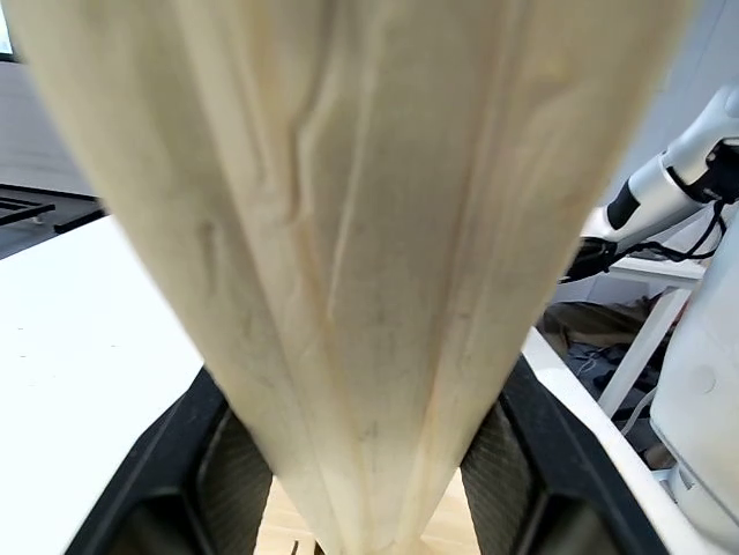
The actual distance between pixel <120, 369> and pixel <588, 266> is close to 0.51 m.
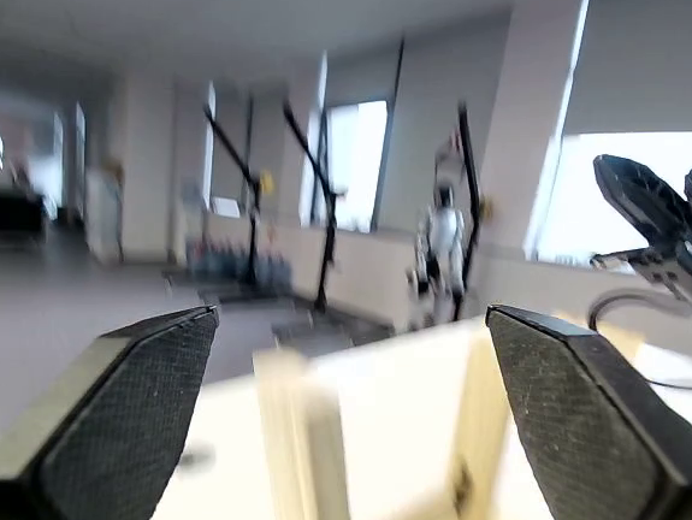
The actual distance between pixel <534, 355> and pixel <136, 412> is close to 0.08 m.
